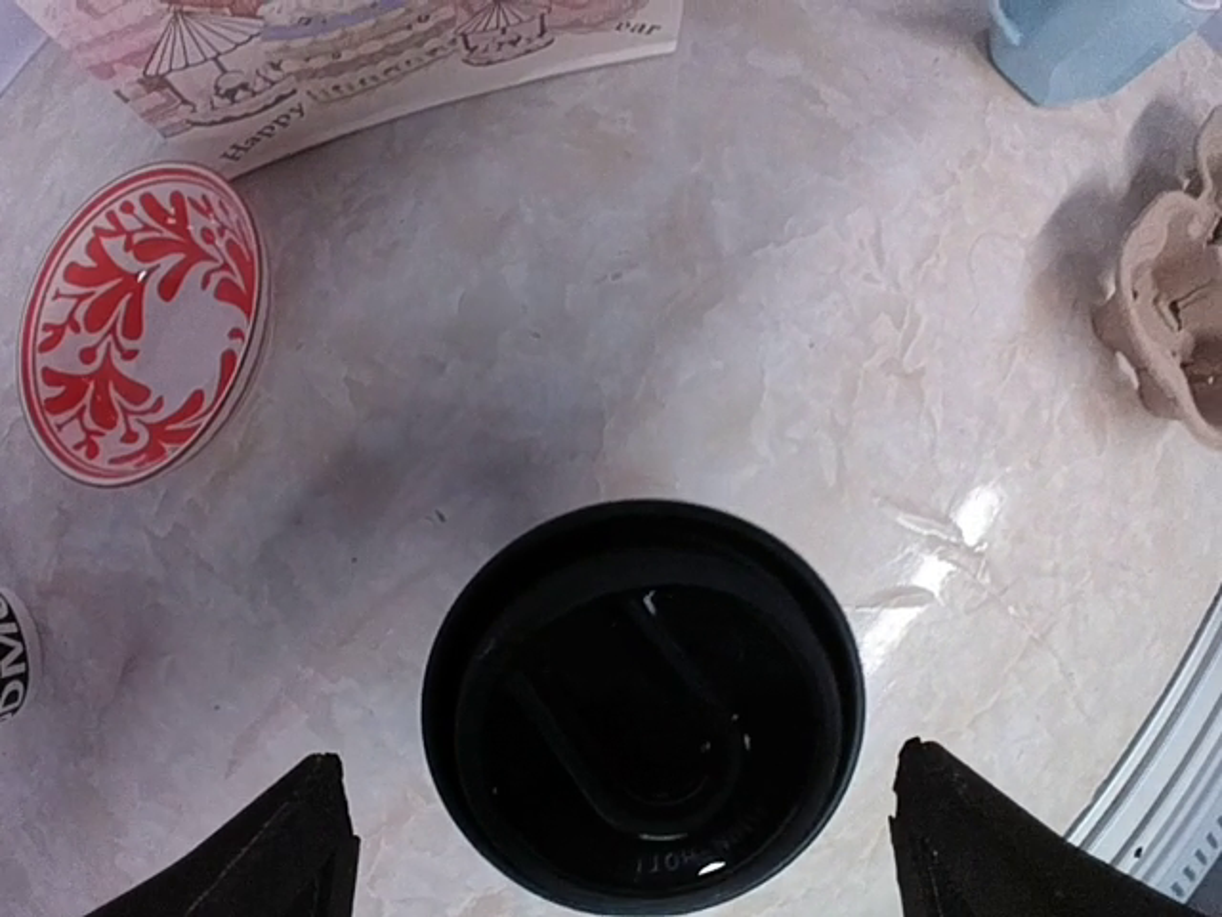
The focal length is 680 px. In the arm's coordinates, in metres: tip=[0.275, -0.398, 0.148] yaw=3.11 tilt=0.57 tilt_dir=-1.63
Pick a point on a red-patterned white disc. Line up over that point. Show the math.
Red-patterned white disc: at (138, 319)
Where the gripper would land: (618, 757)
Offset right in the image: about -0.189 m
Offset up in the image: about 0.126 m
Image right, in the arm's axes = (cos(yaw), sin(yaw)) = (cos(3.11), sin(3.11)) = (-1.000, 0.032)
Image up, in the arm's axes = (-sin(yaw), cos(yaw)) = (-0.032, -1.000)
Move = offset right * image right + offset up * image up = -0.189 * (-1.000, 0.032) + 0.126 * (-0.032, -1.000) = (0.185, -0.132) m
New position = tip + move = (0.275, -0.398) + (0.185, -0.132) = (0.460, -0.530) m
Length of the move = sqrt(0.185^2 + (-0.132)^2) = 0.227 m
Lined up before the move (within 0.02 m)? 0.227 >= 0.02, so no
